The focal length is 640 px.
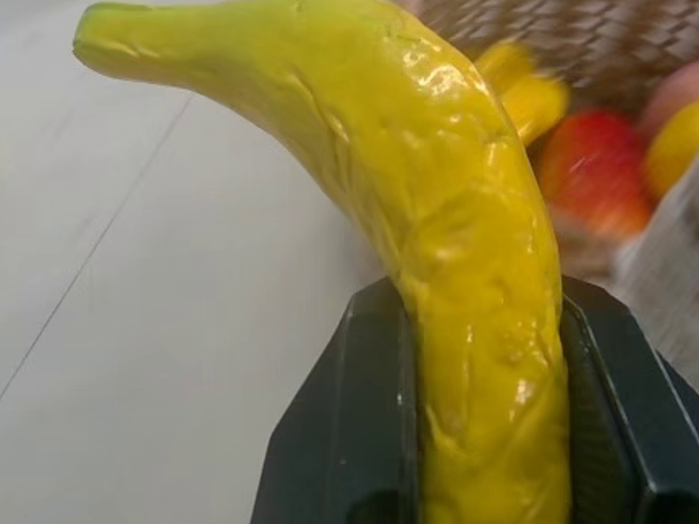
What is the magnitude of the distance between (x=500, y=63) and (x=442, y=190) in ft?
0.792

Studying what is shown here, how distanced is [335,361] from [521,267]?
0.023m

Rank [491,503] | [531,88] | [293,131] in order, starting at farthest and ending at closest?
[531,88]
[293,131]
[491,503]

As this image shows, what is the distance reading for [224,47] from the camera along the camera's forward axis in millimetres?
101

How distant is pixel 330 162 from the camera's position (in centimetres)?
9.1

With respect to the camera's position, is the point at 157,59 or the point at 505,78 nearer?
the point at 157,59

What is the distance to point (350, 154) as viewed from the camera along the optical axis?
86mm

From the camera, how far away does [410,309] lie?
0.247 feet

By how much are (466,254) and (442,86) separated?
0.075ft

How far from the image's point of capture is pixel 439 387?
0.226ft

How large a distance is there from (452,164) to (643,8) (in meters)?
0.263

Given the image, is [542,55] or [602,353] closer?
[602,353]

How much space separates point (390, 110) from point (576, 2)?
0.249 meters

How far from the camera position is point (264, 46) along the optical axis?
0.095m

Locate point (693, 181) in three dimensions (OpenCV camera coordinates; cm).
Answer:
(6.3, -1.5, 11.2)

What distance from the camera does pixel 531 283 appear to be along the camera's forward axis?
0.233 ft

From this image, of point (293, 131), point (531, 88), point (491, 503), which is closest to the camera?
point (491, 503)

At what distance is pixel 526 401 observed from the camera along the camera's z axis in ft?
0.217

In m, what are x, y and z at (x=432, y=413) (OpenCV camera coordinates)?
(0.009, 0.016, 0.068)

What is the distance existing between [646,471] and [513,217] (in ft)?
0.103

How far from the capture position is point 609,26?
29.4 centimetres

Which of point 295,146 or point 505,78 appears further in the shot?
point 505,78

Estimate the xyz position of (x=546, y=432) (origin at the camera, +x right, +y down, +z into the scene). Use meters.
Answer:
(0.021, 0.018, 0.066)
